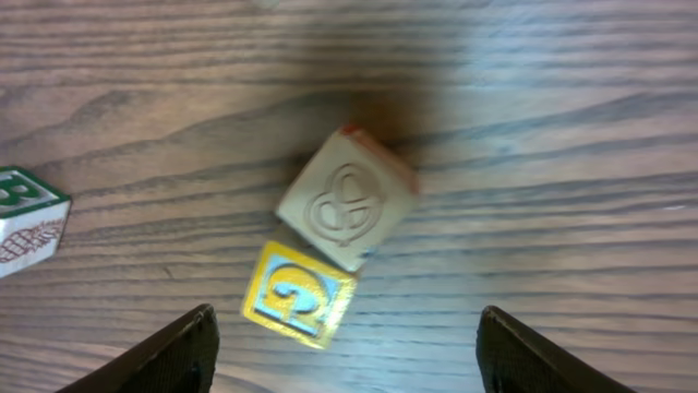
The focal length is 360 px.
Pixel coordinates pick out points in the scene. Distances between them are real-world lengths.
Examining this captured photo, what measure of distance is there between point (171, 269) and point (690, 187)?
0.188 metres

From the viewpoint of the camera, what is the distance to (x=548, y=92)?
0.108m

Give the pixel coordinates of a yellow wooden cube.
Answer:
(298, 295)

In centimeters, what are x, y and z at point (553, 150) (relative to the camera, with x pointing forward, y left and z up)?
(11.2, -6.6, 1.4)

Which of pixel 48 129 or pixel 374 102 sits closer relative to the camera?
pixel 374 102

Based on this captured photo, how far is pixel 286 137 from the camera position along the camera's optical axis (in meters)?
0.127

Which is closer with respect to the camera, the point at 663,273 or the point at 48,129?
the point at 663,273

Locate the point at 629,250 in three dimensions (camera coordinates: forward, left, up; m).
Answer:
(0.116, -0.094, -0.018)

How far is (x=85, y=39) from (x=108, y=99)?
0.073 ft

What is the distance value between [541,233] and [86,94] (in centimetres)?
17.6

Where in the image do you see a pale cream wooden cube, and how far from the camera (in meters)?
(347, 213), 0.097 meters

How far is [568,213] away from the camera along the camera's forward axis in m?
0.116

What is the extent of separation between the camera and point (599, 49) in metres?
0.103

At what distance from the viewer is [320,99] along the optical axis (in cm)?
12.1

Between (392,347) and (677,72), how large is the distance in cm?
13.0

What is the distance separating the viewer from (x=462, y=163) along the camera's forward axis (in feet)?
0.388

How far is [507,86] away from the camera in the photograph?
0.110m

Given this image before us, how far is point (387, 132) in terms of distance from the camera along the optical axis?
120 millimetres

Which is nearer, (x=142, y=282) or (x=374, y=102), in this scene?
(x=374, y=102)
